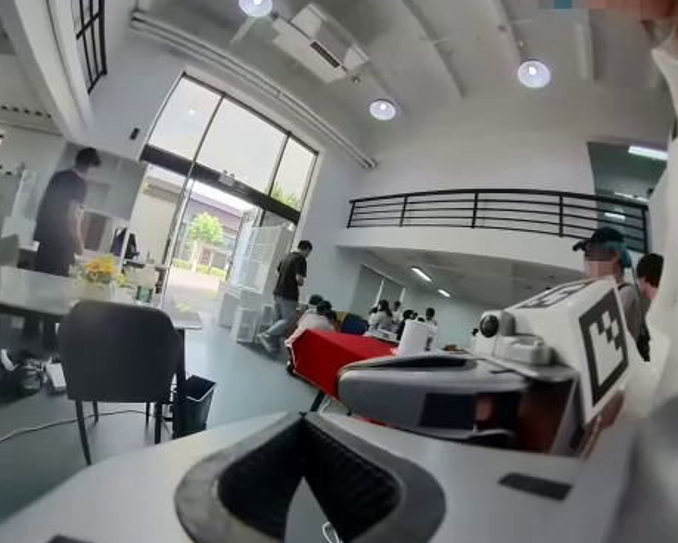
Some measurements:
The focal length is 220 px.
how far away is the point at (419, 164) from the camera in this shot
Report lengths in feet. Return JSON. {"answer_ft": 16.1}
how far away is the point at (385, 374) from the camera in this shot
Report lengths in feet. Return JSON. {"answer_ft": 0.3}
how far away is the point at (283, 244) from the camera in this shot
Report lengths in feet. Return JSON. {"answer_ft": 12.0}
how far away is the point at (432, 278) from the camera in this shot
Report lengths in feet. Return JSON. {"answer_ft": 20.7}
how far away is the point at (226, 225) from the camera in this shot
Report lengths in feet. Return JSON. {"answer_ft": 14.1}
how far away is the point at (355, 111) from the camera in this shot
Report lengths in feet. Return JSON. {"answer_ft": 17.2}
